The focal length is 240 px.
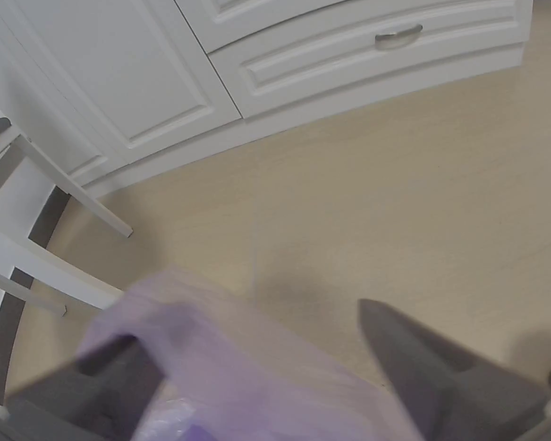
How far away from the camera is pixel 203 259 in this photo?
495 millimetres

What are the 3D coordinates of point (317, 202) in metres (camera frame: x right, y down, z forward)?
(0.080, -0.033, 0.465)

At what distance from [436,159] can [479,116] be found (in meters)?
0.171

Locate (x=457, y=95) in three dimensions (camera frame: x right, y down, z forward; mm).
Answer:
(441, -282, 454)

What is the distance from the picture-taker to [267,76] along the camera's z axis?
47.1cm

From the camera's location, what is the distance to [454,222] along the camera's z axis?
34.2 centimetres

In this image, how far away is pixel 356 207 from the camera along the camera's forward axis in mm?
427

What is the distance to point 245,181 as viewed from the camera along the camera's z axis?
1.872 feet

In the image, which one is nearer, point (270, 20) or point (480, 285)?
point (480, 285)

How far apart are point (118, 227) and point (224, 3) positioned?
59.4 cm

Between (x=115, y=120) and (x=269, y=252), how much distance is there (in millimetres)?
524

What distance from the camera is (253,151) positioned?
2.030 feet

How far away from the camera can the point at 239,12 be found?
0.348 meters

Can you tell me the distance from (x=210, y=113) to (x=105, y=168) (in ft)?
1.423

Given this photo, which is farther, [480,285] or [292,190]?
[292,190]

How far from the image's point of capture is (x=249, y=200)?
53.4 cm

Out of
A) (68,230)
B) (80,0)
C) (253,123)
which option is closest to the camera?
(80,0)

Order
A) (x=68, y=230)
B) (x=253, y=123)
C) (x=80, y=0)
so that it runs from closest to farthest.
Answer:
(x=80, y=0) < (x=253, y=123) < (x=68, y=230)

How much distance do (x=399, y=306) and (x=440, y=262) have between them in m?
0.089

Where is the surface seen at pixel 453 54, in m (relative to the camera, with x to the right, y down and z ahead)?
(0.422, -0.365, 0.407)

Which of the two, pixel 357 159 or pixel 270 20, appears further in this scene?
pixel 357 159

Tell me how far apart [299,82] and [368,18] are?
0.657 ft

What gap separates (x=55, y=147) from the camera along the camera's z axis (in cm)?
58.9
